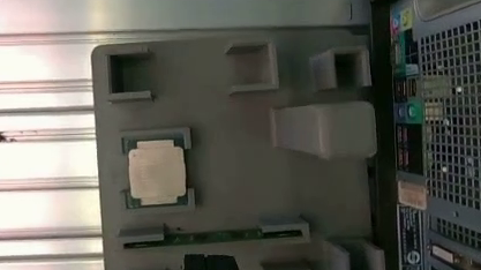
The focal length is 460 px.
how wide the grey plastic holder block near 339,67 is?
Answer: Roughly 4.3 cm.
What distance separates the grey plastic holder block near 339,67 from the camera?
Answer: Estimated at 35.6 cm.
